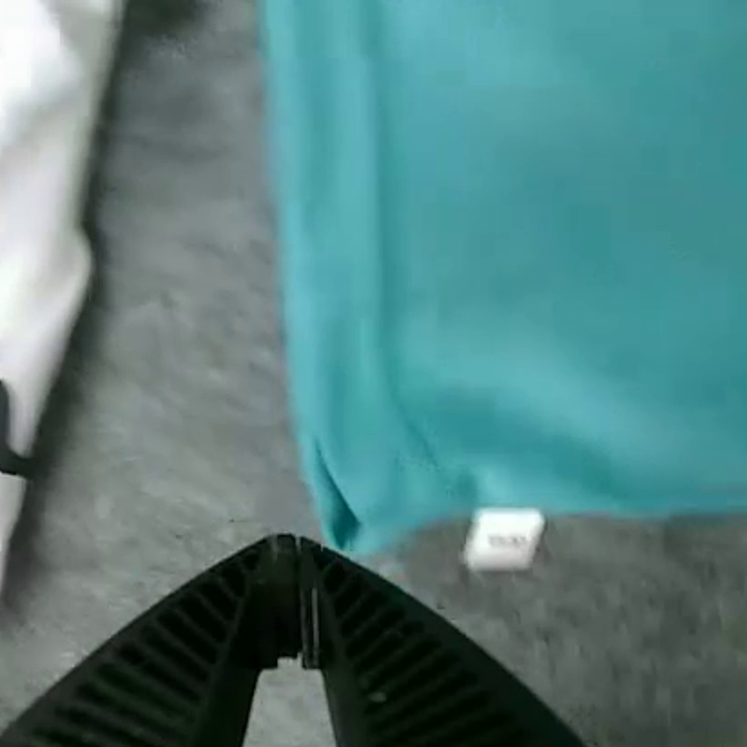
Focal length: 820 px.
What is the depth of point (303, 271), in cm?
16.9
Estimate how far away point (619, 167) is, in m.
0.16
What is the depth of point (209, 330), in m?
0.18
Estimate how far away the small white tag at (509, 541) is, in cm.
18.8
